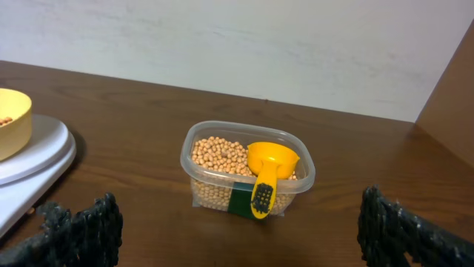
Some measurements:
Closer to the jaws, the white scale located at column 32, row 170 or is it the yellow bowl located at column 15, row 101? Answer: The white scale.
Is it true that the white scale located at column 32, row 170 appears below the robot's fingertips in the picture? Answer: No.
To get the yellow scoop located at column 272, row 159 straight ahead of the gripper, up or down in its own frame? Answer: Down.
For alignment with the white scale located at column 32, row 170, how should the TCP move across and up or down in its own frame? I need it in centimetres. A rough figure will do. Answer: Left 23 centimeters and down 8 centimeters.
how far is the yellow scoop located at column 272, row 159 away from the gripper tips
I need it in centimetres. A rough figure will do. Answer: 21 centimeters.
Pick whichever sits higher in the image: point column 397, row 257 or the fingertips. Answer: The fingertips.
